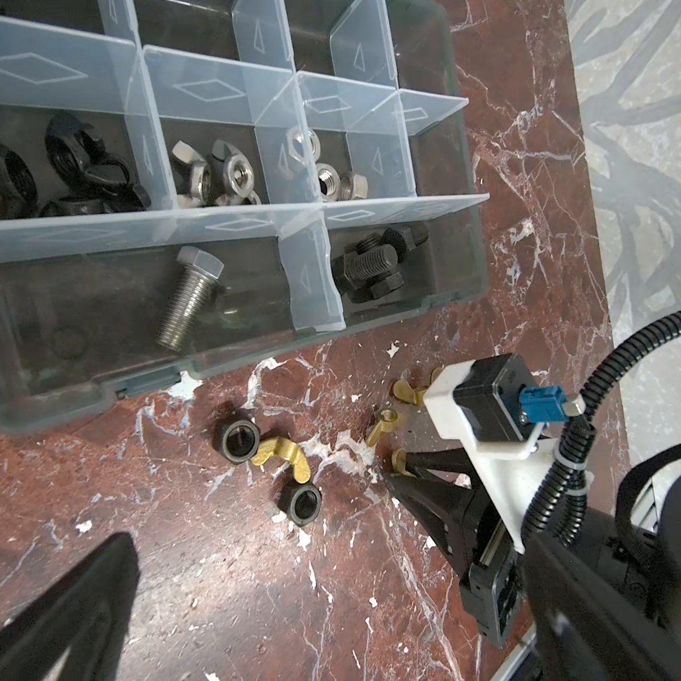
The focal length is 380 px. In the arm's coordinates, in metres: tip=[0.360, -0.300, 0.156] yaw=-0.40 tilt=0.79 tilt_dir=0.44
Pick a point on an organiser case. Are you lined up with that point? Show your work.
Organiser case: pixel (26, 364)
Going straight down, the gripper lands at: (184, 458)
Error right in the image ~ -0.071 m
Error up in the image ~ 0.048 m
Image right, in the arm's axes = (cos(yaw), sin(yaw)) = (cos(-0.40), sin(-0.40)) = (0.921, -0.389)
Image up, in the arm's axes = (-sin(yaw), cos(yaw)) = (0.389, 0.921)
Move = error right * image right + error up * image up = -0.071 * (0.921, -0.389) + 0.048 * (0.389, 0.921) = (-0.047, 0.072) m
Goal = tip + move = (0.360, -0.300) + (-0.047, 0.072) = (0.313, -0.228) m
Length of the move = sqrt((-0.047)**2 + 0.072**2) = 0.086 m
Lined up (within 0.02 m)? 0.086 >= 0.02, so no
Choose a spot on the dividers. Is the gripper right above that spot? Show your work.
Dividers: pixel (204, 87)
Going straight down, the gripper lands at: (184, 458)
Error right in the image ~ -0.007 m, after correcting for the viewing angle (in raw pixels, the point is right of the landing spot)
Error up in the image ~ 0.175 m
Image right, in the arm's axes = (cos(yaw), sin(yaw)) = (cos(-0.40), sin(-0.40)) = (0.921, -0.389)
Image up, in the arm's axes = (-sin(yaw), cos(yaw)) = (0.389, 0.921)
Move = error right * image right + error up * image up = -0.007 * (0.921, -0.389) + 0.175 * (0.389, 0.921) = (0.062, 0.164) m
Goal = tip + move = (0.360, -0.300) + (0.062, 0.164) = (0.422, -0.136) m
Length of the move = sqrt(0.062**2 + 0.164**2) = 0.175 m
Lined up (within 0.02 m)? 0.175 >= 0.02, so no
